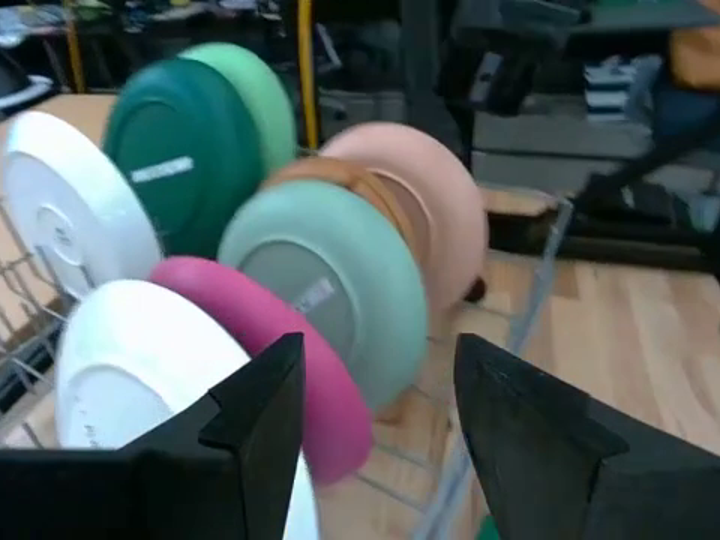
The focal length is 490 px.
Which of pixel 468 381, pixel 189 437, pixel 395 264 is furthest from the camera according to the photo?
pixel 395 264

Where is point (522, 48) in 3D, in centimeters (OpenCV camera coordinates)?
(10.0, -13.7, 30.8)

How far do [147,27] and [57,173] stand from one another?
7.008ft

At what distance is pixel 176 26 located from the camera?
7.027 ft

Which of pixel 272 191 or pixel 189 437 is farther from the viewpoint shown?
pixel 272 191

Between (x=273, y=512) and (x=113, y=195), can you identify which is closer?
(x=273, y=512)

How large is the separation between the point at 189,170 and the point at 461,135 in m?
0.32

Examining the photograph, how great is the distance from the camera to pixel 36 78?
6.431 ft

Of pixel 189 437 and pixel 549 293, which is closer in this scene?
pixel 189 437

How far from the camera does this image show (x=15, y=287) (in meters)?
0.65

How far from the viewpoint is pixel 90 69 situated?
7.534ft

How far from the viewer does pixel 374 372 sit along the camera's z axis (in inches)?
14.06

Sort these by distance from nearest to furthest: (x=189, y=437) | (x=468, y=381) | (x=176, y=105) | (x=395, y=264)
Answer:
(x=189, y=437) → (x=468, y=381) → (x=395, y=264) → (x=176, y=105)

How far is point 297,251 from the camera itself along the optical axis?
1.161 feet

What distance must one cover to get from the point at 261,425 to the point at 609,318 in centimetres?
57.7

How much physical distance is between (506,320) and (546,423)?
20.48 inches

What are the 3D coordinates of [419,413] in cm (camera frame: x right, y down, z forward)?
(5.6, 13.7, 46.8)

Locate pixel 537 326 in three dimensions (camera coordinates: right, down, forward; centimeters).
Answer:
(19.7, 6.3, 55.8)

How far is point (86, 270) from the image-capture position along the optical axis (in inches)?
18.50

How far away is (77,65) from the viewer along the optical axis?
2.21 m

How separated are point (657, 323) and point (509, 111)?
357 millimetres

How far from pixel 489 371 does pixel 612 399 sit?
0.46 metres

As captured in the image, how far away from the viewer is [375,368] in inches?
14.00
